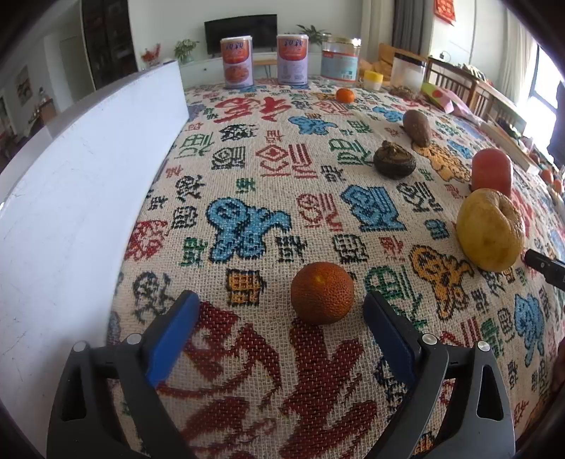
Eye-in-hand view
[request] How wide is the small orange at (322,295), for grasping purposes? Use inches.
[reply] 1.2
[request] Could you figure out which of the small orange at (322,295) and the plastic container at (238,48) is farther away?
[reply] plastic container
